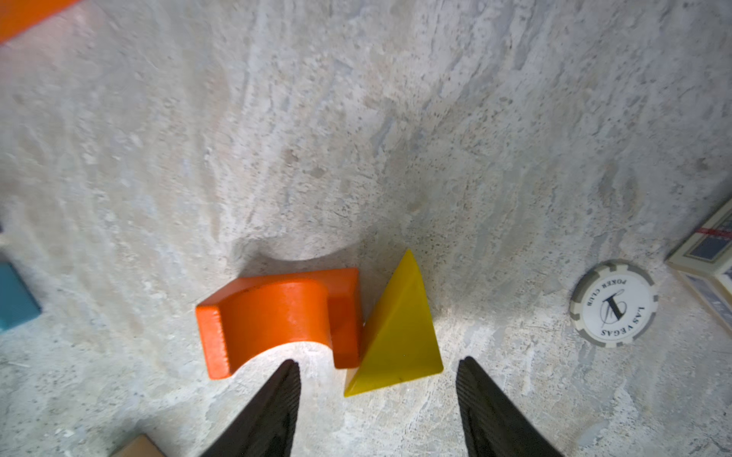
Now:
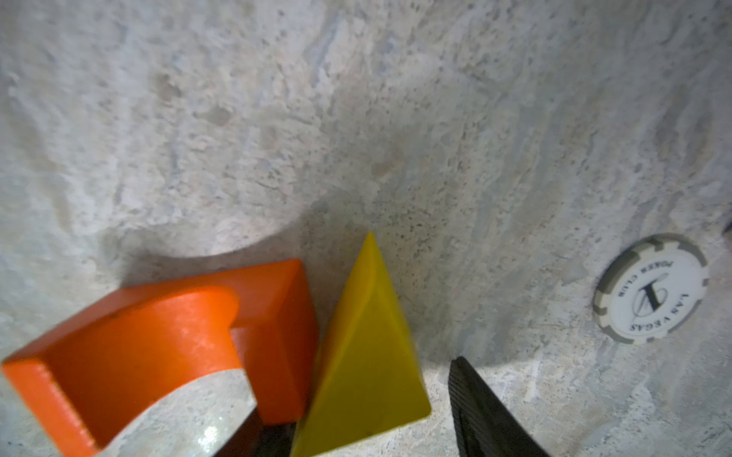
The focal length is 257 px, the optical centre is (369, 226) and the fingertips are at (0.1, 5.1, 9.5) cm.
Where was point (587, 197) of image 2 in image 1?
[555, 230]
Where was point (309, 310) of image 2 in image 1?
[361, 299]
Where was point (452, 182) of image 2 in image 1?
[460, 217]
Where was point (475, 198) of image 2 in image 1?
[476, 228]
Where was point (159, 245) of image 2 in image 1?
[268, 250]
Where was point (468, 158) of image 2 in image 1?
[470, 201]
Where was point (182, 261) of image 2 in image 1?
[280, 262]
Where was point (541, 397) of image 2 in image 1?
[535, 392]
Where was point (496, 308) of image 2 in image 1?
[494, 310]
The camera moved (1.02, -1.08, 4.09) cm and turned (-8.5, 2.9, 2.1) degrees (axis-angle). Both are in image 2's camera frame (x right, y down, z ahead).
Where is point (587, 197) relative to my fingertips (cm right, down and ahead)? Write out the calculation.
In image 1: (555, 230)
Lens distortion: small
With the camera's turn undone = (555, 230) rotated by (8.5, -2.9, -2.1) degrees = (537, 186)
Disparity in x = 537 - 587 = -50 px
Pixels from centre = 537 - 369 = 168 px
Depth = (focal length * move right - pixels from centre * move ahead) / disparity = (257 * 1.02 - 168 * 4.09) / (-50) = (262.14 - 687.12) / (-50) = -424.98 / (-50) = 8.5 cm
Right of the camera = (x - centre x) * depth / focal length = (587 - 369) * 8.5 / 257 = 7.2 cm
Down from the camera = (y - centre y) * depth / focal length = (197 - 226) * 8.5 / 257 = -1.0 cm
From the fingertips = (right, down, depth) - fingertips = (7.2, -1.0, 8.5) - (0.1, 5.1, 9.5) = (7.1, -6.1, -1.0) cm
If I closed now, would that point be between the fingertips? no
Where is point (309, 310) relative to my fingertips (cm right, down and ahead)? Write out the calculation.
In image 1: (361, 299)
Lens distortion: small
With the camera's turn undone = (361, 299) rotated by (8.5, -2.9, -2.1) degrees = (350, 260)
Disparity in y = 260 - 310 = -50 px
Pixels from centre = 260 - 226 = 34 px
Depth = (focal length * move down - pixels from centre * move ahead) / disparity = (257 * (-1.08) - 34 * 4.09) / (-50) = (-277.56 - 139.06) / (-50) = -416.62 / (-50) = 8.3 cm
Right of the camera ≈ -2.0 cm
Down from the camera ≈ 2.5 cm
From the fingertips = (right, down, depth) - fingertips = (-2.0, 2.5, 8.3) - (0.1, 5.1, 9.5) = (-2.1, -2.6, -1.2) cm
If I closed now, would that point be between the fingertips? no
